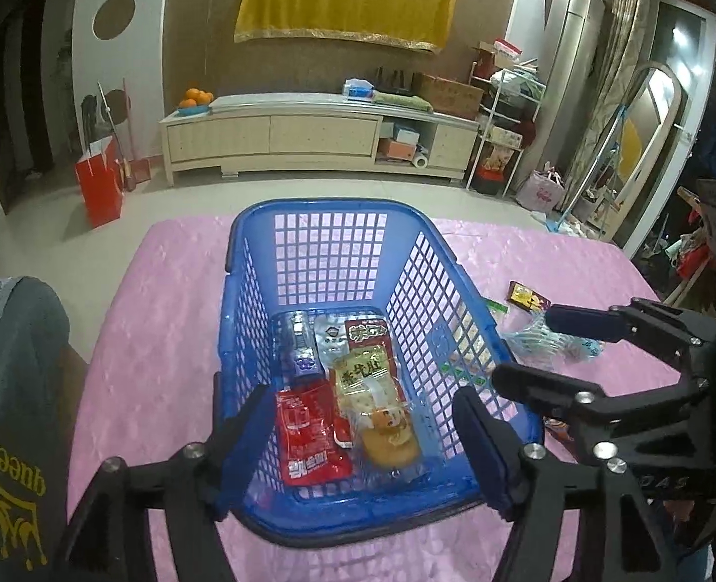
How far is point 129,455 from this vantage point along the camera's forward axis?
0.18m

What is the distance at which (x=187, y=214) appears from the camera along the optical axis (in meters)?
1.13

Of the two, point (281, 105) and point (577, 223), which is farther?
point (577, 223)

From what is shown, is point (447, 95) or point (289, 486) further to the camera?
point (447, 95)

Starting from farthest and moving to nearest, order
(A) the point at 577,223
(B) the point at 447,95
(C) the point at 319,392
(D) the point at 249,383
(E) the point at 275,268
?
1. (A) the point at 577,223
2. (B) the point at 447,95
3. (E) the point at 275,268
4. (C) the point at 319,392
5. (D) the point at 249,383

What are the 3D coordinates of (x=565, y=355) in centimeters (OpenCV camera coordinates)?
(27.4, 8.2, 33.3)

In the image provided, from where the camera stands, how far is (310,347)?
0.912 feet

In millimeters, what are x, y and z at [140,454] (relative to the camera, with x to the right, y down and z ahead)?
(-189, 137, 186)

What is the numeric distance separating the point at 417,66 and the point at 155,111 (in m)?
1.50

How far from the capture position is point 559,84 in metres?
1.18

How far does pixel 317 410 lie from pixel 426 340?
0.11 metres

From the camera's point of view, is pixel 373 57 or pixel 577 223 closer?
pixel 373 57

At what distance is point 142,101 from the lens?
1.14m

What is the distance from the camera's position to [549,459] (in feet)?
0.20

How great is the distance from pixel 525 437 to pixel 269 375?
0.21 metres

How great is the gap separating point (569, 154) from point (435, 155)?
3.164 ft

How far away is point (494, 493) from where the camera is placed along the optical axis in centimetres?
6.1

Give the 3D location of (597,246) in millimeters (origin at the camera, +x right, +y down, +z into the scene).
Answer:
(601, -120, 594)

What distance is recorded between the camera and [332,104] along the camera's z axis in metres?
1.22

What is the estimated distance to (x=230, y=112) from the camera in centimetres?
113.0

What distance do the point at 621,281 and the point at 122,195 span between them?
6.287 ft

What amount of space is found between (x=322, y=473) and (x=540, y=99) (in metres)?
1.90

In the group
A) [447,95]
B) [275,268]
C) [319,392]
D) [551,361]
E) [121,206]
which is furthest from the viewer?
[447,95]
